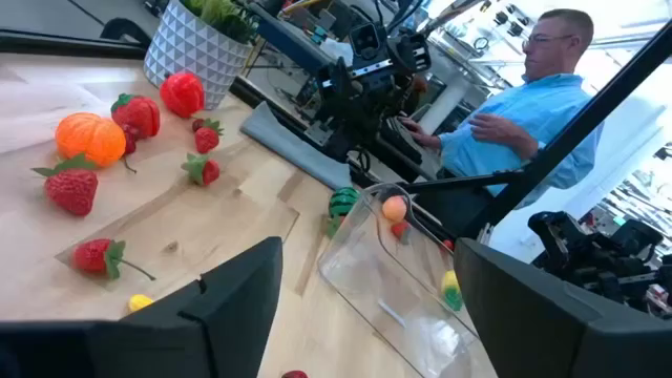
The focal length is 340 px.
> Robot self-check: advance 20 centimeters in gripper direction; still short of the red strawberry at (99, 253)?
no
> Must the jaws be moved left so they line up with the red strawberry at (99, 253)?
yes
> wrist cam: the red strawberry at (99, 253) above or below the jaws' center line, how far
[cm] Round it.
down 5 centimeters
